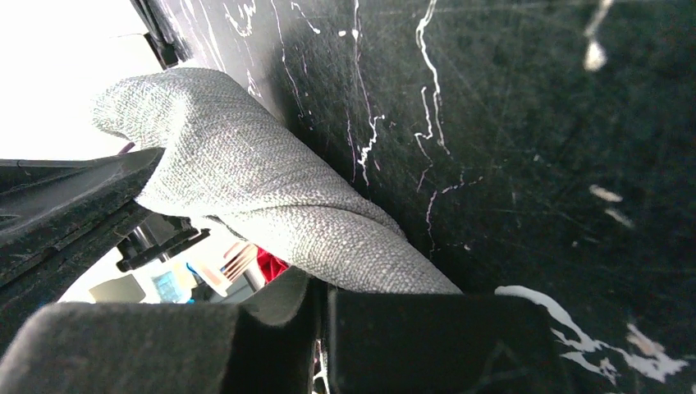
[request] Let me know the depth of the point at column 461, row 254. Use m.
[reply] ~0.085 m
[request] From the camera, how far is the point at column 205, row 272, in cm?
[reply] ~75.6 cm
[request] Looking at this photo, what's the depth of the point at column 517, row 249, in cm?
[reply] ~6.7 cm
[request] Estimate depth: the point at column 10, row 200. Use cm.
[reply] ~10.7 cm
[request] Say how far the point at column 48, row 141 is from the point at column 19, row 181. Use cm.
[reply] ~55.5 cm
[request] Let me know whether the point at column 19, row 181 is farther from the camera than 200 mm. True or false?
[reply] False
